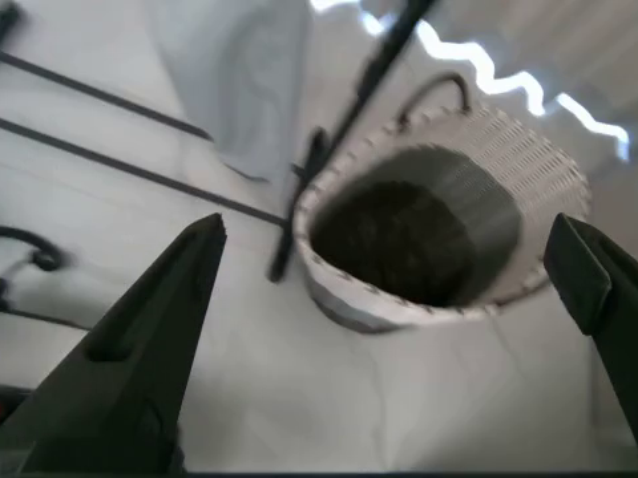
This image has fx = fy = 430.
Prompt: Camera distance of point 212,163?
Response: Its depth is about 102.0 centimeters.

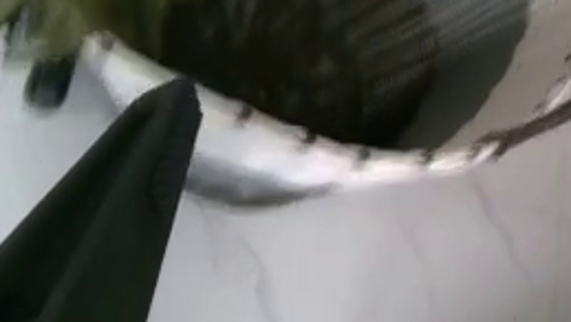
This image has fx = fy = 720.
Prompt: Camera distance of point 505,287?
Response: Its depth is about 103.8 centimeters.

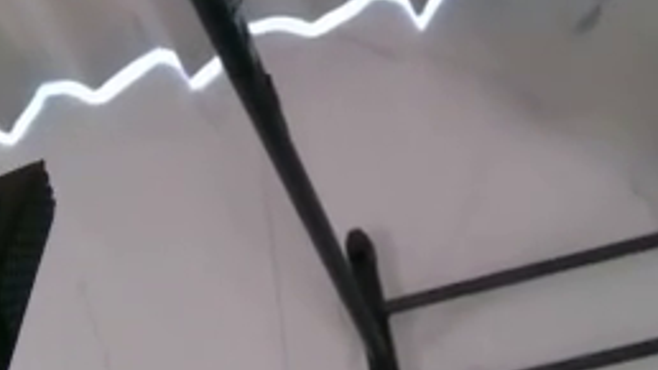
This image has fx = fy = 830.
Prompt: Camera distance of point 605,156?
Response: Its depth is about 118.9 centimeters.

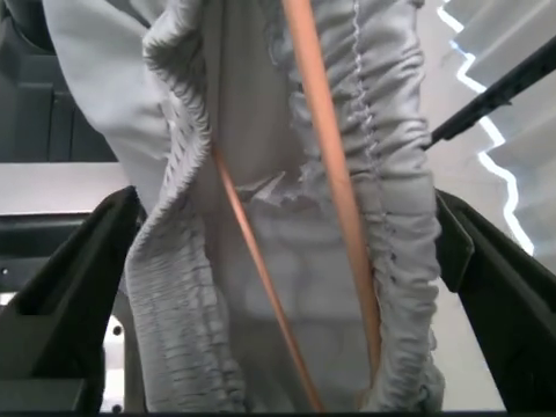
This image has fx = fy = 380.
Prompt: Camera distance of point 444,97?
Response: Its depth is about 153.1 centimeters.

